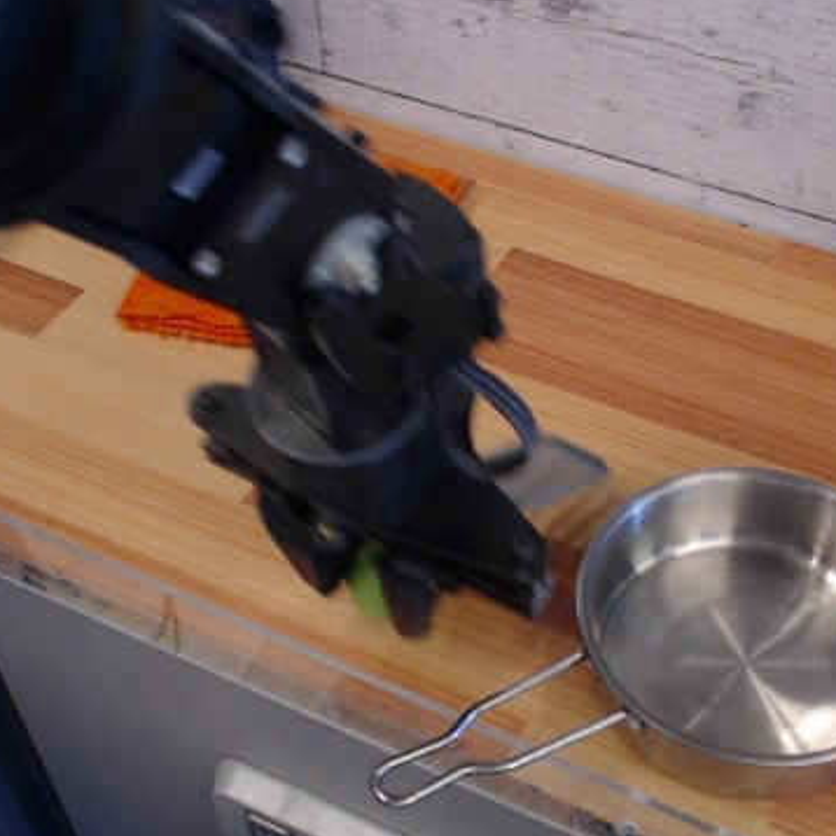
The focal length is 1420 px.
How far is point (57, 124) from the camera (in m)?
0.173
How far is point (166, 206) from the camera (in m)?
0.214
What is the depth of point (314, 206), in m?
0.231
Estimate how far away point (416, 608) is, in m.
0.368
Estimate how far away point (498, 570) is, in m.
0.339
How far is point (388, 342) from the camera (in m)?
0.287
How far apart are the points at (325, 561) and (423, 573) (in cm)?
4.8
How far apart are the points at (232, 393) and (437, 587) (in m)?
0.073
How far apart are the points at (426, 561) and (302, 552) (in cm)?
4.2
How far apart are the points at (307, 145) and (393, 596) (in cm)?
17.5
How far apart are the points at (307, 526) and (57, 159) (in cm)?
20.2
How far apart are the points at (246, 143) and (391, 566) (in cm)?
16.2
